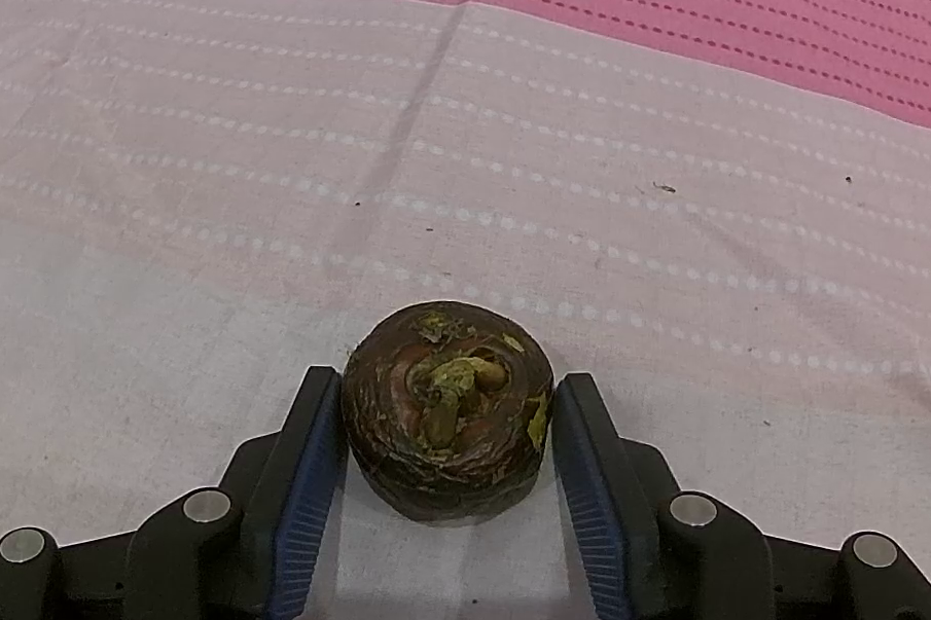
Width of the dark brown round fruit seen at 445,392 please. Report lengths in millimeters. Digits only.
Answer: 36
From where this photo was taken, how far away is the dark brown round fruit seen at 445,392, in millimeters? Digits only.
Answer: 106
